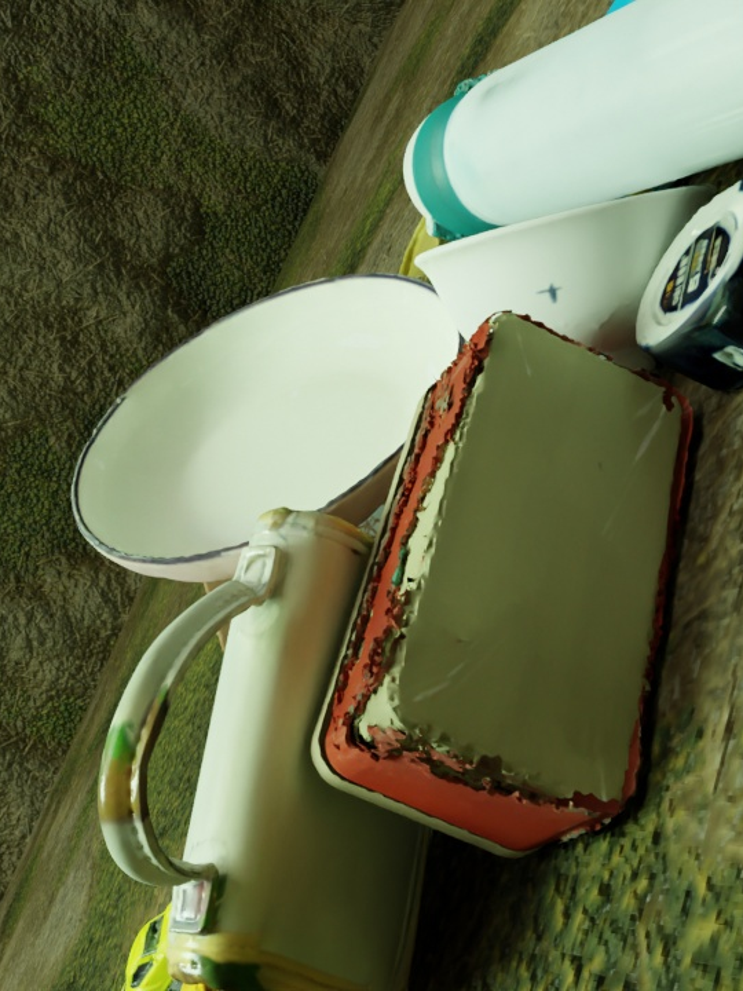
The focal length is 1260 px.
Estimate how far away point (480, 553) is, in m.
0.376
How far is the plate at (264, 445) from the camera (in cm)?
56.8
